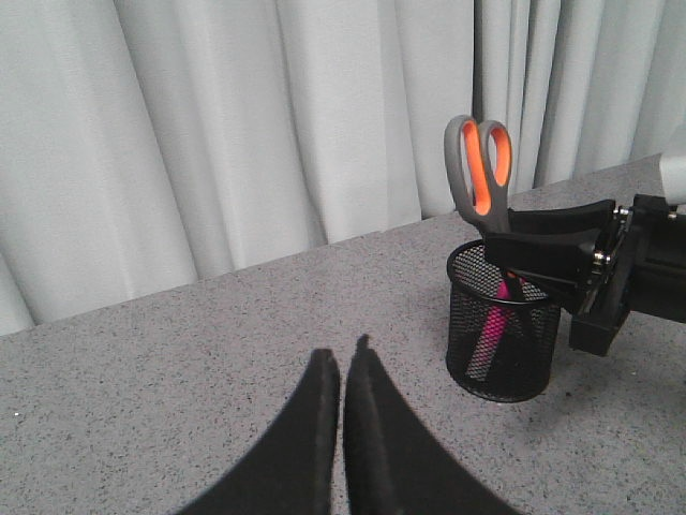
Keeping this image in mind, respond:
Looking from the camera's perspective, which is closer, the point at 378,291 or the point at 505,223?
the point at 505,223

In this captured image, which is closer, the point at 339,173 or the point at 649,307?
the point at 649,307

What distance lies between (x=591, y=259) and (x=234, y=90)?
33.7 cm

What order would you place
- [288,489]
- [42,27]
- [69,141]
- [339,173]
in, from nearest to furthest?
1. [288,489]
2. [42,27]
3. [69,141]
4. [339,173]

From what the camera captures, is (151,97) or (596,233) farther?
(151,97)

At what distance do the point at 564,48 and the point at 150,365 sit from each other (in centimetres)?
61.3

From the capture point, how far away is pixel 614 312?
287mm

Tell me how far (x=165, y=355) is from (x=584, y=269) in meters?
0.348

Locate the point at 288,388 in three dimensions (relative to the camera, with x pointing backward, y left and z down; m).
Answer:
(-0.428, 0.044, 0.123)

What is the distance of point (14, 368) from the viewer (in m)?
0.465

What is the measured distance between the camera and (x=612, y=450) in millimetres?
364

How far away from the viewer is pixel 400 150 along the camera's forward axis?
23.94 inches

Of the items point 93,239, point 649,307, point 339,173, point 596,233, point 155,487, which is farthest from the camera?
point 339,173

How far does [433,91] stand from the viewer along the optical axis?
0.633 m

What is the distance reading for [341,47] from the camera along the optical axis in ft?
1.710

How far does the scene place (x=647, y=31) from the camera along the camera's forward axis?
702mm

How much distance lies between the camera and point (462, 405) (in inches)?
15.87

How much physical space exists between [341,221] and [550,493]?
0.362 metres

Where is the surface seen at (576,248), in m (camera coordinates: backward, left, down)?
(-0.319, -0.139, 0.007)

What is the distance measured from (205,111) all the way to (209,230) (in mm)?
136

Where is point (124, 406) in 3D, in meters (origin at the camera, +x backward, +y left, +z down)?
(-0.421, 0.173, 0.134)

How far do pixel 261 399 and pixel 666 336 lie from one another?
346 mm

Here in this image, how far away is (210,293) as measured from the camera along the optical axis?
1.798 feet
